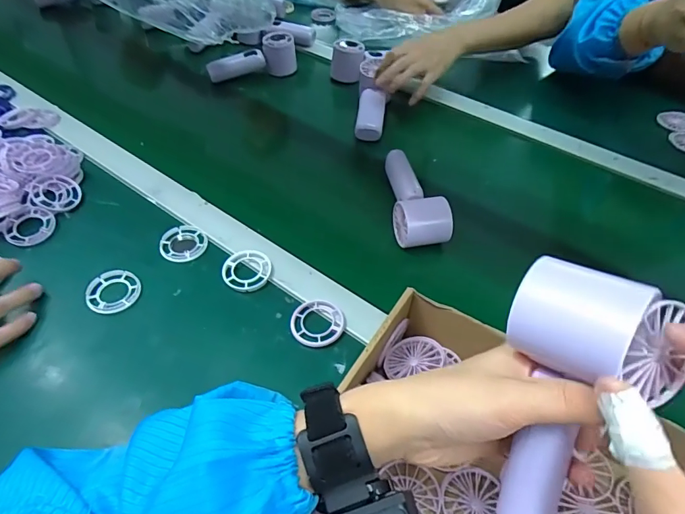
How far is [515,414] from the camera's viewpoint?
220 mm

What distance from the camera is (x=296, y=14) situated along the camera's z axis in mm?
1051

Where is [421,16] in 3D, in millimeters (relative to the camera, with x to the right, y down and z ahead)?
(152, -466, 858)

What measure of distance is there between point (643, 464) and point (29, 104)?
90.2 cm

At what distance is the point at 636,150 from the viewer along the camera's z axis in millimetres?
679

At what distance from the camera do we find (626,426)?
186 millimetres

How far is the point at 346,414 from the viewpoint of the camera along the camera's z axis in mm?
249

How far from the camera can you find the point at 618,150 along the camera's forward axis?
686 mm

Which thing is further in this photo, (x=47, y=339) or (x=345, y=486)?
(x=47, y=339)

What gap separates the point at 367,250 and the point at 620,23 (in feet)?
1.659

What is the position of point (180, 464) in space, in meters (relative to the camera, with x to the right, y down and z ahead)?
(-0.081, 0.103, 0.221)

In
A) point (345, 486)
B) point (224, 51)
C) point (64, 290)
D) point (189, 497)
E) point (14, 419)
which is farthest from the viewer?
point (224, 51)

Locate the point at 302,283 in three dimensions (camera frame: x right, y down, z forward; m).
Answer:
(-0.044, 0.029, 0.489)

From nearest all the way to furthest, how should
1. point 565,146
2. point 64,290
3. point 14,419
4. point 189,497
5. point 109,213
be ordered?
point 189,497
point 14,419
point 64,290
point 109,213
point 565,146

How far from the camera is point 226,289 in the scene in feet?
1.571

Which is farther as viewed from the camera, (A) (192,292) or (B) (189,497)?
(A) (192,292)

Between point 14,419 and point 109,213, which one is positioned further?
point 109,213

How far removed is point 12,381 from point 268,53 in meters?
0.634

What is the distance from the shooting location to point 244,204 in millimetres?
603

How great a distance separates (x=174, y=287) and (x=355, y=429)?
1.014 feet

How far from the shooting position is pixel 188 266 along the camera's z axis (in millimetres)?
507

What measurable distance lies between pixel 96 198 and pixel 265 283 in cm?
27.7

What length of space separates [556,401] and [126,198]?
0.544 metres
